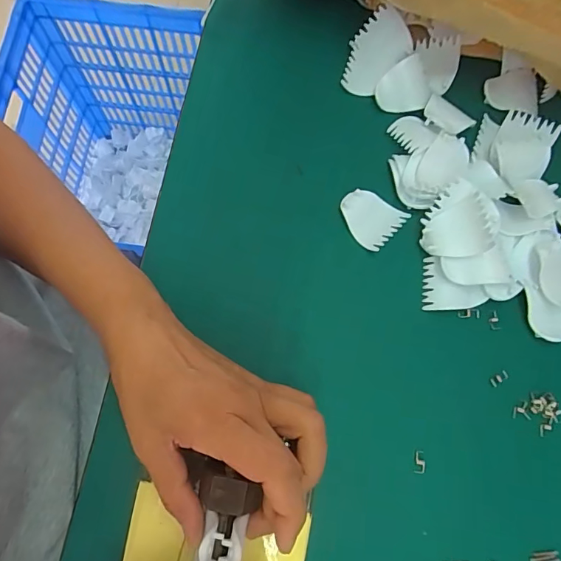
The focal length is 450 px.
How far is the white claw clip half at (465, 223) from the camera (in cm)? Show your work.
Endpoints: (421, 219), (500, 219)
Actual span ≈ 5.5 cm
Apparent span = 500 - 421 = 79 px
Distance from the camera = focal length · actual span / apparent span = 450 · 5.5 / 79 = 31.3 cm
